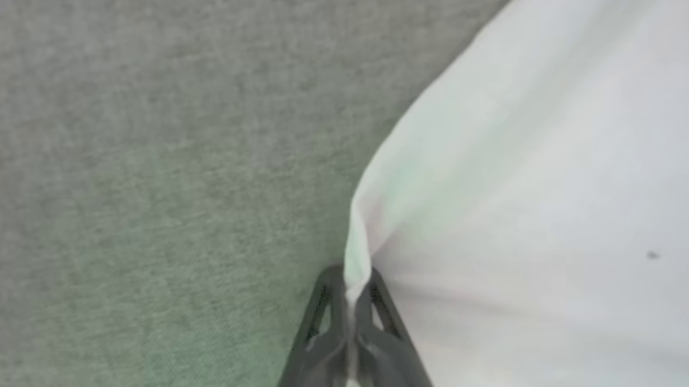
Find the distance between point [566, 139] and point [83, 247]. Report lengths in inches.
About 4.7 in.
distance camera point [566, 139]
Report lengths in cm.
It's roughly 8.6 cm from the lens.
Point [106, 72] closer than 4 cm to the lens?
No.
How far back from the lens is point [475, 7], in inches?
Maybe 3.2 in.
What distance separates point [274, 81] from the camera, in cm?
Maybe 9.1 cm.
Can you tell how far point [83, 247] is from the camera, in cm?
Roughly 10.4 cm.
